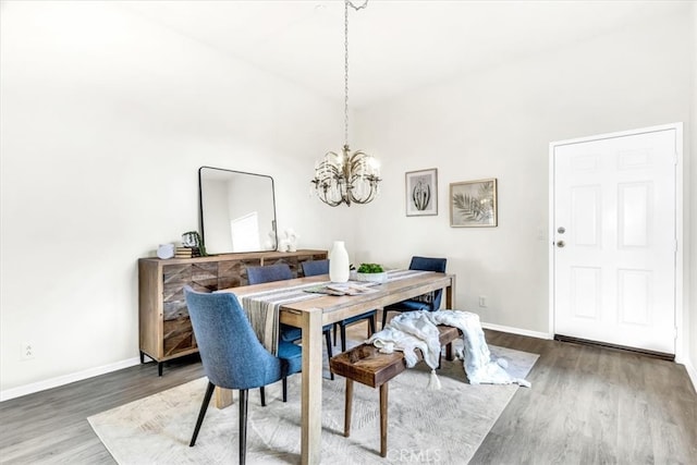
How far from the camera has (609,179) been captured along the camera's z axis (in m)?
3.28

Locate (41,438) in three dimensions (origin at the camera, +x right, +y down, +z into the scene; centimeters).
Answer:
(-169, 114, 190)

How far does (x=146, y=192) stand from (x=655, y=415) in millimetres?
4077

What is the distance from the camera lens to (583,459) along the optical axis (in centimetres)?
172

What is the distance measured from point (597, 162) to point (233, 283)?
12.1 ft

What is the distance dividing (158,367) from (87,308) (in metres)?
0.72

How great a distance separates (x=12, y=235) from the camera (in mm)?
2385

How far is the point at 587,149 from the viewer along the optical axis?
3379 mm

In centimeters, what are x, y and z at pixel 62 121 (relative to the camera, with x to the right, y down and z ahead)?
(-217, -84, 261)

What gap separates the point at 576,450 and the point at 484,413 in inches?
19.2

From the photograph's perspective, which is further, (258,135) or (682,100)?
(258,135)

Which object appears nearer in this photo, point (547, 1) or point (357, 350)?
point (357, 350)

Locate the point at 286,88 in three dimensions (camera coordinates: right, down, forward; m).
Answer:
(-0.78, -1.81, 4.34)

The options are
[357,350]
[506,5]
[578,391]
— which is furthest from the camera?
[506,5]

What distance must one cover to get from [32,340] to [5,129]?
58.6 inches

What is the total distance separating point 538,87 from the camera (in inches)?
144

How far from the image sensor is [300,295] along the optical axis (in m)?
2.07

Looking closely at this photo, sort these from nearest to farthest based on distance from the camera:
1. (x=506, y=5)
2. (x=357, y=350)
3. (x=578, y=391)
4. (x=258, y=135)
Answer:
(x=357, y=350)
(x=578, y=391)
(x=506, y=5)
(x=258, y=135)

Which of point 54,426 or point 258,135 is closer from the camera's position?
point 54,426

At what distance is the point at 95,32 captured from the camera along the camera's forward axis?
9.08 feet

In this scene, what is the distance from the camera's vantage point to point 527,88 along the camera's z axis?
3730 millimetres

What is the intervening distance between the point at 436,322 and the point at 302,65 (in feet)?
10.4

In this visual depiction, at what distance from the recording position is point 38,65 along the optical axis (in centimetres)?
251
